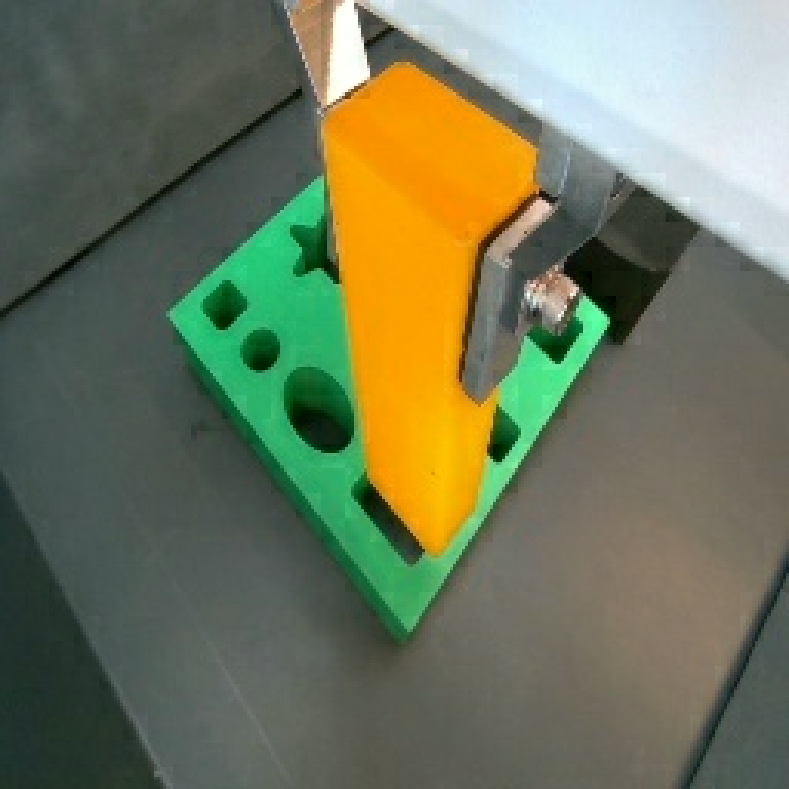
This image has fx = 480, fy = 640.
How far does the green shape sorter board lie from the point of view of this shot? About 34.4 cm
